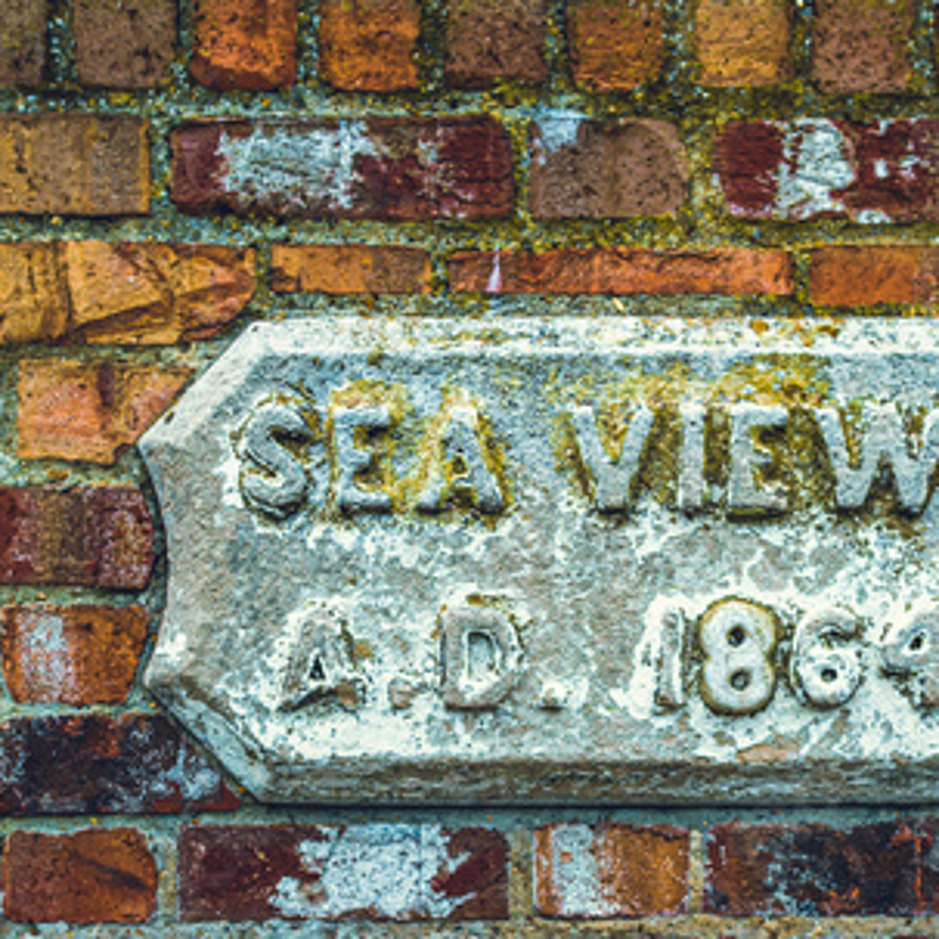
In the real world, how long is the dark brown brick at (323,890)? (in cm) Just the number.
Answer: 22.0
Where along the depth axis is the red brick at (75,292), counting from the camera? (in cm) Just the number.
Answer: 74.6
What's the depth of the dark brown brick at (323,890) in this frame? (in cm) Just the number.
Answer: 75.5
